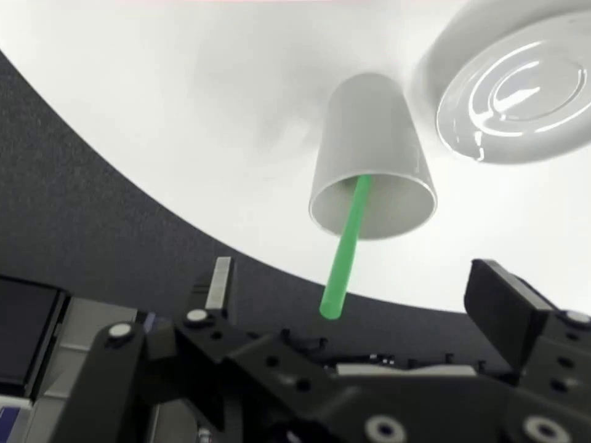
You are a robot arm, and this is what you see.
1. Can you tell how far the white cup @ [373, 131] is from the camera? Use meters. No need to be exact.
0.3m
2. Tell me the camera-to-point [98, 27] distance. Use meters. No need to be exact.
0.3m
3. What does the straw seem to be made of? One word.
Plastic
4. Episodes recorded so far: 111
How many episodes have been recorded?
So far, 111 episodes have been recorded.
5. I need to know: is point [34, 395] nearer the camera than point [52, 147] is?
No
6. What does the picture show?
A robot gripper's view of a white table with a tipped-over white cup holding a green straw, next to a white saucer or plate.
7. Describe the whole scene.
A white cup lies on its side on a white, round-edged table, with a green straw sticking out of its mouth past the table's edge. A shiny white saucer or plate is to the right. Black gripper parts fill the bottom of the view, with a dark grey floor beyond the table.
